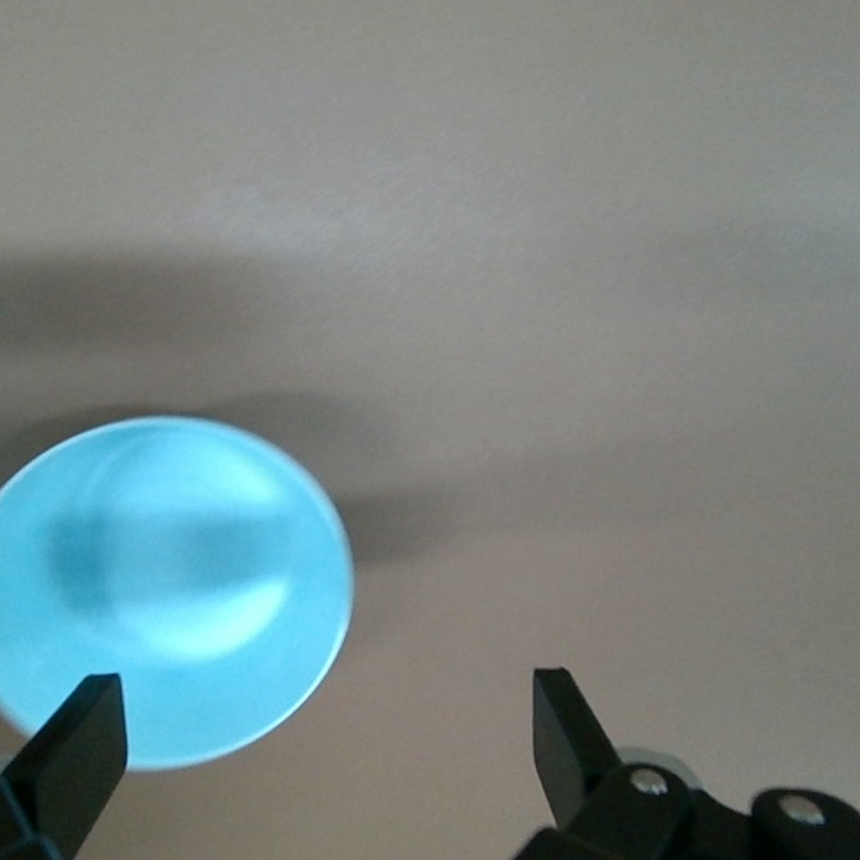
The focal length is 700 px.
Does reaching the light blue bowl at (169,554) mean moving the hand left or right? Left
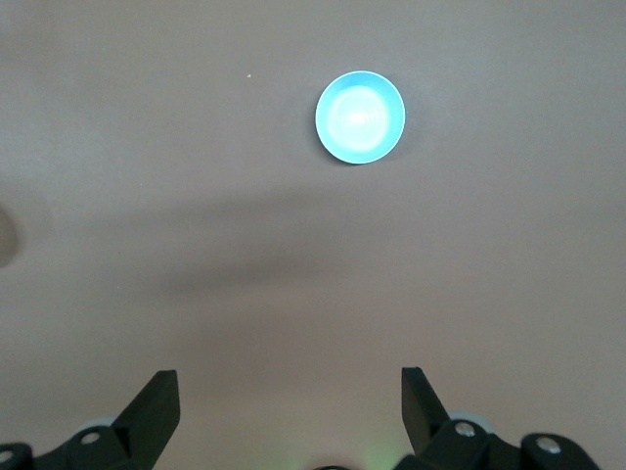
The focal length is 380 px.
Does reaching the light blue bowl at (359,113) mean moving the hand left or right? Right
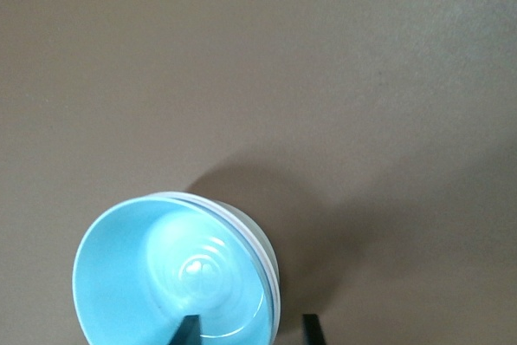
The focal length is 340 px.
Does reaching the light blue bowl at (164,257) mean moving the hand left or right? Left
